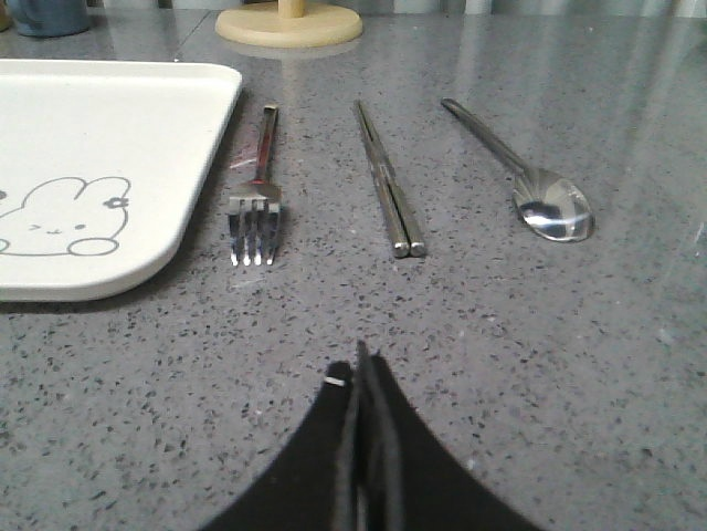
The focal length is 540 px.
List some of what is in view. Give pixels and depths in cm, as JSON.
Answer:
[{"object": "spoon", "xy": [530, 184], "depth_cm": 28.6}, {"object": "fork", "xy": [261, 188], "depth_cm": 25.3}, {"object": "tray", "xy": [99, 167], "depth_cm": 29.7}]

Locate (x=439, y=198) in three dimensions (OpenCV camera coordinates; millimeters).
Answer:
(46, -28, 282)

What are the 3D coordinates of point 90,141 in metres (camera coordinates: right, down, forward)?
(-0.154, -0.066, 0.325)

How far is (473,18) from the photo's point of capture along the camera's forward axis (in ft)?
2.076

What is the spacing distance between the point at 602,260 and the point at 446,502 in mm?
202

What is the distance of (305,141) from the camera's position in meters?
0.338

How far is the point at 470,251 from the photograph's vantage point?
0.797 feet

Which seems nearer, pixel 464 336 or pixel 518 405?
pixel 518 405

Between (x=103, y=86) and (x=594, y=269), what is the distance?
35.5 cm

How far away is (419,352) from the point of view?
0.192 metres

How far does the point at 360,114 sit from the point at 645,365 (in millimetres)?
241

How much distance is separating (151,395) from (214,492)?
0.042 meters

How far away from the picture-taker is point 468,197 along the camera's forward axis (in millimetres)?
284

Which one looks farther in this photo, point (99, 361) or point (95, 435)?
point (99, 361)

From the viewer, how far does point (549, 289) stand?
223 millimetres

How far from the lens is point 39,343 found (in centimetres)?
19.1

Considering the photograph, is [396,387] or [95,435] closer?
[396,387]

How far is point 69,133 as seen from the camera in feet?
1.093
